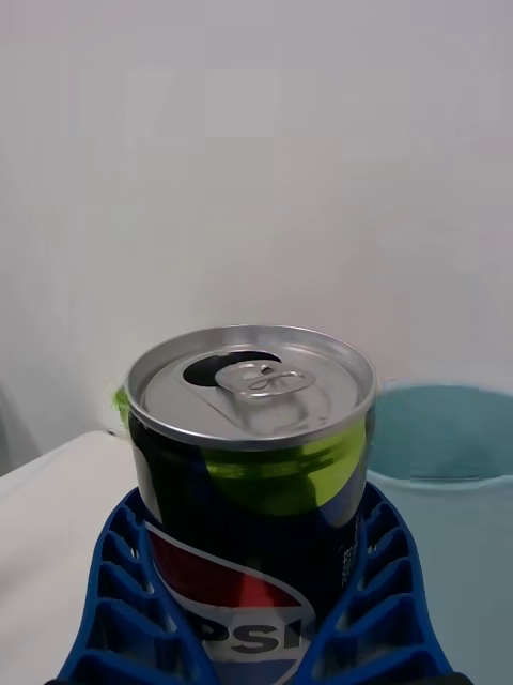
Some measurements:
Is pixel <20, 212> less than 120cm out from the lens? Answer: Yes.
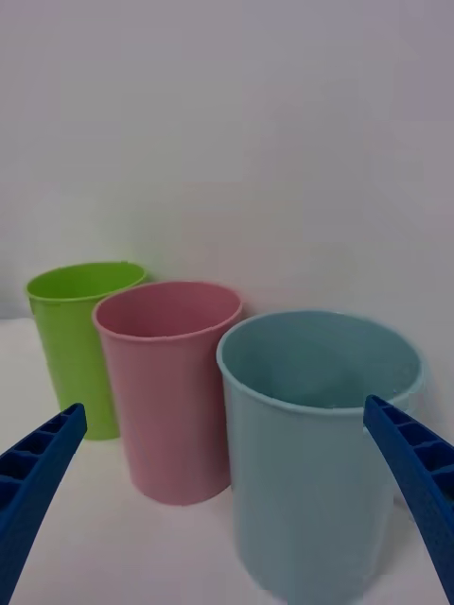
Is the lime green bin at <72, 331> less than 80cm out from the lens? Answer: Yes.
